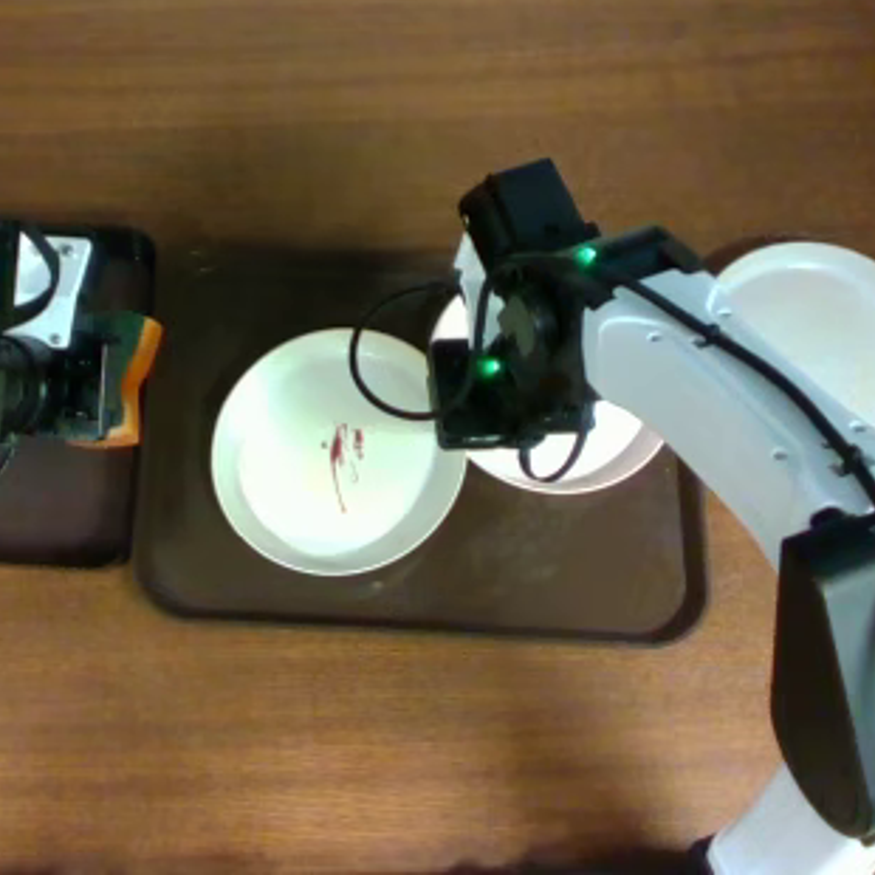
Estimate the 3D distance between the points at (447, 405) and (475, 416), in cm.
1.9
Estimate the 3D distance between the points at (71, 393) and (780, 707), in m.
0.436
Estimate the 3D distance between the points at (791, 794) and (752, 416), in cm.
17.9
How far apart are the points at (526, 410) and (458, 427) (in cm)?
4.4
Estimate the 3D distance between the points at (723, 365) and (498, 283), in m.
0.199
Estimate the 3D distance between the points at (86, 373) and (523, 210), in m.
0.274
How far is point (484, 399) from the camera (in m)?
0.794
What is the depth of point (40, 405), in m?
0.758
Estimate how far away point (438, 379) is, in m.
0.799
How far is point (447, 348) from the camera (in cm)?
80.8
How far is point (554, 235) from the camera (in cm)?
70.7
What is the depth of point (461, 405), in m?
0.797
